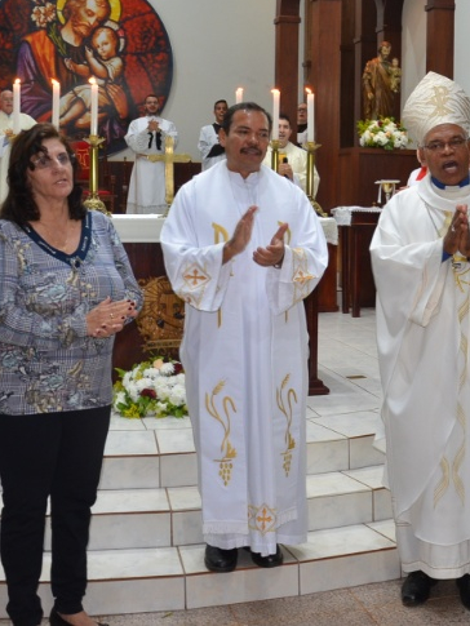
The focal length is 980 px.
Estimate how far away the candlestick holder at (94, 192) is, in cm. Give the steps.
Opposite edges: (94, 133), (103, 214)
Real size ~ 40.2 cm
Size in pixels = sqrt((103 - 94)**2 + (214 - 133)**2) = 81 px
Depth = focal length * real size / size in pixels = 980 * 40.2 / 81 = 486.4 cm
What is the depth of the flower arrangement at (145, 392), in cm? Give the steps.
Opposite edges: (114, 387), (185, 387)
Real size ~ 35.5 cm
Size in pixels = 185 - 114 = 71 px
Depth = focal length * real size / size in pixels = 980 * 35.5 / 71 = 490.0 cm
